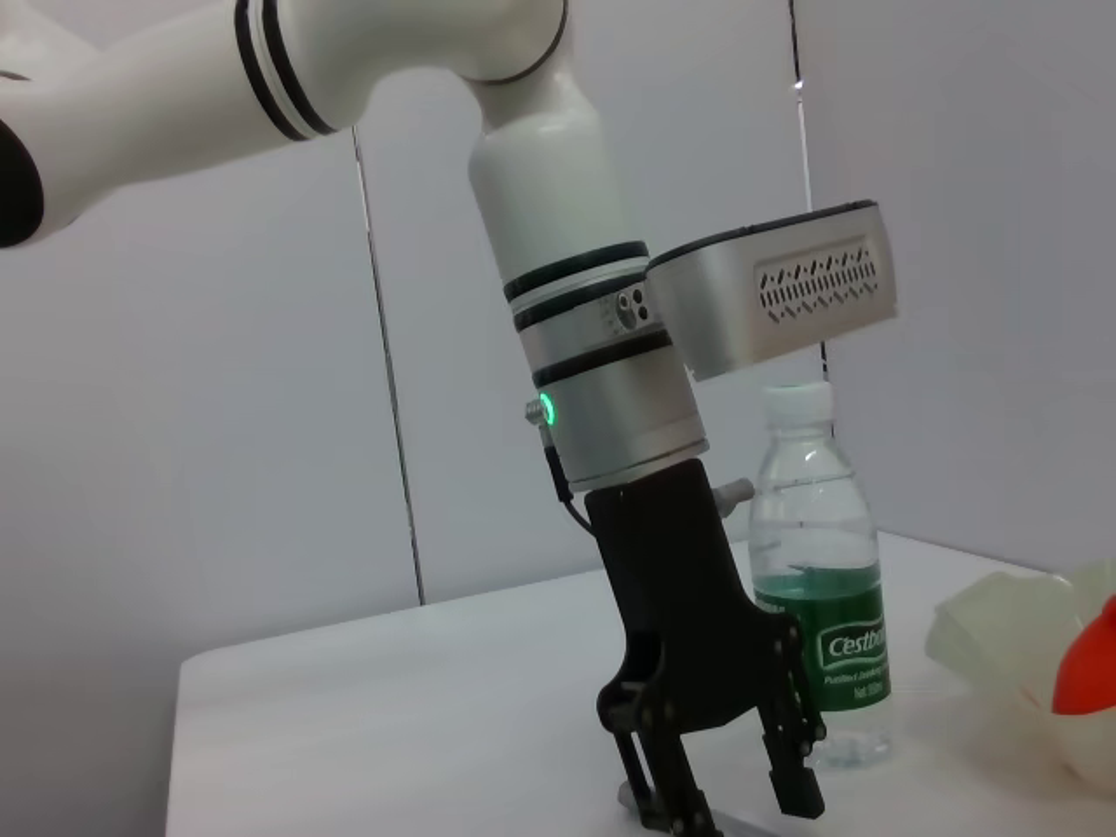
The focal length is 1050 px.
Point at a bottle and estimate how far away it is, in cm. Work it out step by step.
Location: (818, 578)
Edge pixels: (797, 387), (835, 767)
Size in pixels = √((835 - 797)² + (767 - 387)²) = 382 px
Actual size ≈ 17.5 cm
Distance = focal length × actual size / size in pixels = 1050 × 17.5 / 382 = 48.1 cm
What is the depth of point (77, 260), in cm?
79.1
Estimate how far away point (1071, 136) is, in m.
0.686
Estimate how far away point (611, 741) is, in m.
0.552
